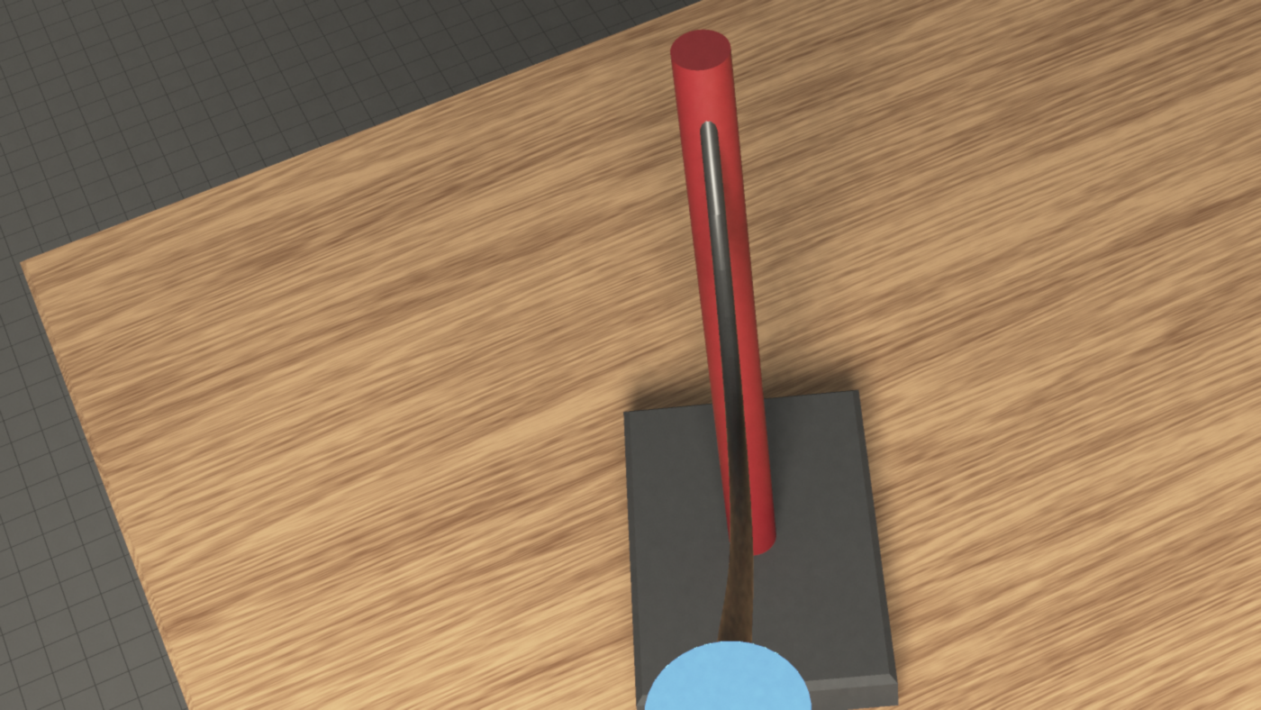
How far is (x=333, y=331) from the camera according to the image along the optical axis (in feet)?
2.360

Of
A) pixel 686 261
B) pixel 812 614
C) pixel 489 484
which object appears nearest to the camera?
pixel 812 614

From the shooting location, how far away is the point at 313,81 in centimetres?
190.5

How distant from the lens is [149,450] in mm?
695

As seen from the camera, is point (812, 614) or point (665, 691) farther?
point (812, 614)

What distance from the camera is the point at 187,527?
0.673 meters

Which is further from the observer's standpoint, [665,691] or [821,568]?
[821,568]

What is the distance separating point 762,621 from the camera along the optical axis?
2.009 ft

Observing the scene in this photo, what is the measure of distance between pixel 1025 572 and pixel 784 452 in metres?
0.077

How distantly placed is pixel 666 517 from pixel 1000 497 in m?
0.098

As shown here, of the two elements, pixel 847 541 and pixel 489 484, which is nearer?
pixel 847 541

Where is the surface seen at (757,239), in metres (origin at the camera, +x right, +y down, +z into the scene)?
(0.041, -0.038, 0.726)

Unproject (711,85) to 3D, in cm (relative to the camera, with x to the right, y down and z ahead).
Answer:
(1.8, -5.9, 49.3)

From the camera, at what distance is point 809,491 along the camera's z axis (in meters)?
0.639

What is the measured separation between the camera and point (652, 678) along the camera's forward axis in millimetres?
604

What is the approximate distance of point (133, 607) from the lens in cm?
156.5

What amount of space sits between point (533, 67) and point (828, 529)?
239mm

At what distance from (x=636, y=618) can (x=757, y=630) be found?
3.4 centimetres

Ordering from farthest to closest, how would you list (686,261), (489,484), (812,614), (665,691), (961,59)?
(961,59) → (686,261) → (489,484) → (812,614) → (665,691)

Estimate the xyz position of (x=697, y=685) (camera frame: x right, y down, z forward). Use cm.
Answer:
(0.6, 3.1, 21.1)

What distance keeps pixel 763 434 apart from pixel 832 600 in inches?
2.19

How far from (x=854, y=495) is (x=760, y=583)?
4.0 centimetres

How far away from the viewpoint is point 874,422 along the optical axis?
67.2 cm
